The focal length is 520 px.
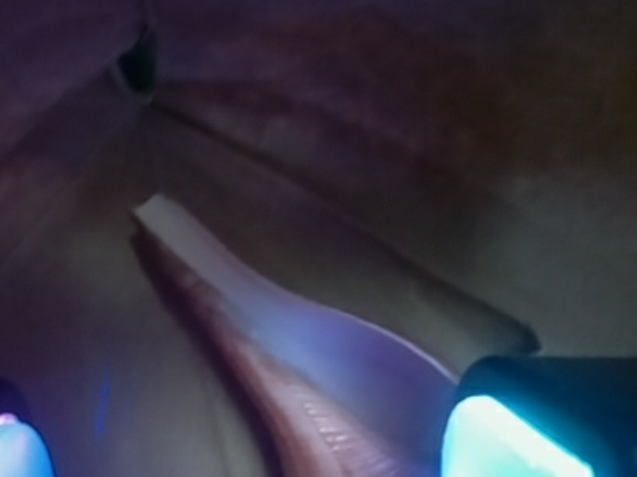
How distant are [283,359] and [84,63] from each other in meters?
0.06

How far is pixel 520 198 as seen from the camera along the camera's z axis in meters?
0.11

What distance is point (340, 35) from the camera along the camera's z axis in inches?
3.42

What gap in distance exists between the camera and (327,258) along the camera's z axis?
10.2cm

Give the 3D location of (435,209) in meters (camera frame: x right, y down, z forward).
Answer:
(0.023, -0.006, 0.110)

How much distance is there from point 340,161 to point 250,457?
0.192 feet

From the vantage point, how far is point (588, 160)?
3.91 inches

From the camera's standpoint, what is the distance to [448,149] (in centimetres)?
10.5

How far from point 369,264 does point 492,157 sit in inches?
1.21

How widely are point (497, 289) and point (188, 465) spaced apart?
2.71 inches

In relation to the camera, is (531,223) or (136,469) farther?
(531,223)

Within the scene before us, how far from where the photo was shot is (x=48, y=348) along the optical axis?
0.278 ft

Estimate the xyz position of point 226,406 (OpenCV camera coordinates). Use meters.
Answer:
(-0.015, 0.029, 0.089)

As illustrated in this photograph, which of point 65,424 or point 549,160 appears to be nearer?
point 65,424

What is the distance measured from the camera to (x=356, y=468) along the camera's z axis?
0.08m

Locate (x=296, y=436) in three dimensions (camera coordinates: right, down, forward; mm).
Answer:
(-3, 32, 85)

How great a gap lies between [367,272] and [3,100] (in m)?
0.07

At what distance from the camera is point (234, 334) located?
0.292 feet

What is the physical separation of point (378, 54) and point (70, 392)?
78 millimetres

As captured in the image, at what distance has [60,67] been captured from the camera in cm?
7.6
